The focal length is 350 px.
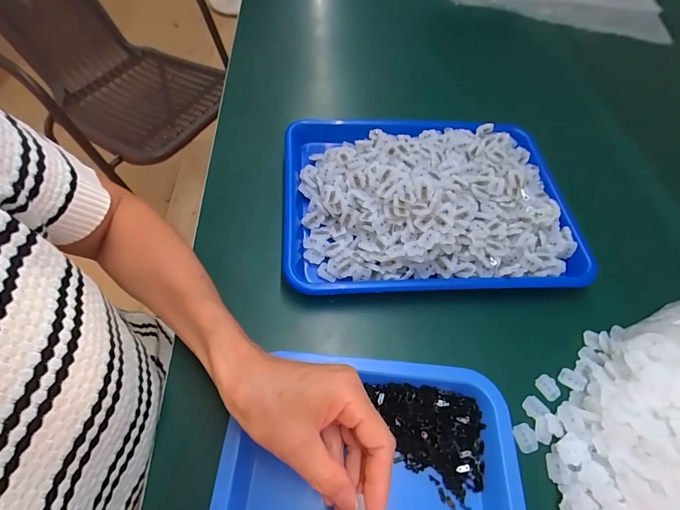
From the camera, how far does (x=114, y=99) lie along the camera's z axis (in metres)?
1.002

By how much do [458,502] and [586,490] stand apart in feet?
0.325

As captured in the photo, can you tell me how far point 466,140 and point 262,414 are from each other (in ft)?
1.253

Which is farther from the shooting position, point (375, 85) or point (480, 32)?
point (375, 85)

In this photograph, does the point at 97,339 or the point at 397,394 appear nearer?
the point at 97,339

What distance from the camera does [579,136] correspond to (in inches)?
37.38

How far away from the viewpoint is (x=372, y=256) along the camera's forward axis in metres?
0.353

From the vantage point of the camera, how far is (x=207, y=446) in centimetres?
28.5

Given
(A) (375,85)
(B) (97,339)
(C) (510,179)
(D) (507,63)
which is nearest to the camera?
(B) (97,339)

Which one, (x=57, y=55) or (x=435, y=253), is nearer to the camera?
(x=435, y=253)

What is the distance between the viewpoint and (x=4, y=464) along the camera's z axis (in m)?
0.173

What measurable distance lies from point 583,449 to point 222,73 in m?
1.165

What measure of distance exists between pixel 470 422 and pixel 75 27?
1.339 meters

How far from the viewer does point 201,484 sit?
0.895 ft

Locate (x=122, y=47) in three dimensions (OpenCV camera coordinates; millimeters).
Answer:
(-649, -619, 1038)

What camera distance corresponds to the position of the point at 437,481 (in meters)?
0.279

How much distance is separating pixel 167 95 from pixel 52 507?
1.138 metres

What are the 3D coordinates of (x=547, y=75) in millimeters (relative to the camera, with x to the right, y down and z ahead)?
(526, -453, 879)

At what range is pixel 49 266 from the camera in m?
0.220

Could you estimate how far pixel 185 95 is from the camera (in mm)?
1054

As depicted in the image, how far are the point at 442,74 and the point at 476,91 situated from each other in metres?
0.112

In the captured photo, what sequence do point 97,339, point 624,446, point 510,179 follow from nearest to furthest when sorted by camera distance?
point 97,339
point 624,446
point 510,179

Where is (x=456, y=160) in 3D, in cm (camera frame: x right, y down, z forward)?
(13.6, -11.0, 40.5)
